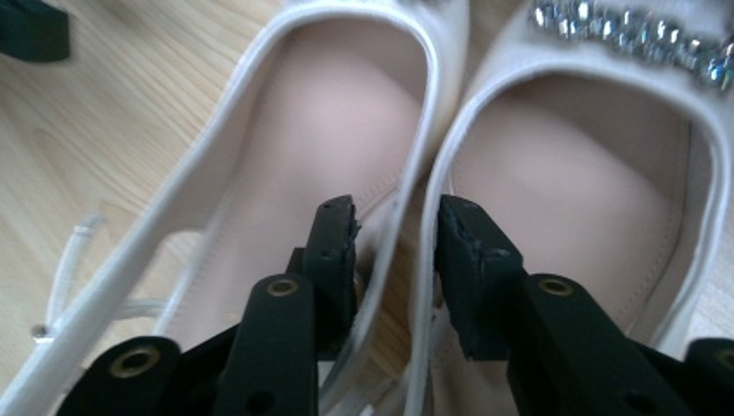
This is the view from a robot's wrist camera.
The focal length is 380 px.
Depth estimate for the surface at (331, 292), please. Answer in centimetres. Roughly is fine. 8cm.
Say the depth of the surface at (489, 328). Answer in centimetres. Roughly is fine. 8cm.
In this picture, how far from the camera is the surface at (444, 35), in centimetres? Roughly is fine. 12cm.
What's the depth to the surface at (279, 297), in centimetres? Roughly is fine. 7cm.
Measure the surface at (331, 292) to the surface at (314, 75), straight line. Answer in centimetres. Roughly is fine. 11cm.
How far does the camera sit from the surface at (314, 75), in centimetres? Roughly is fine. 15cm.
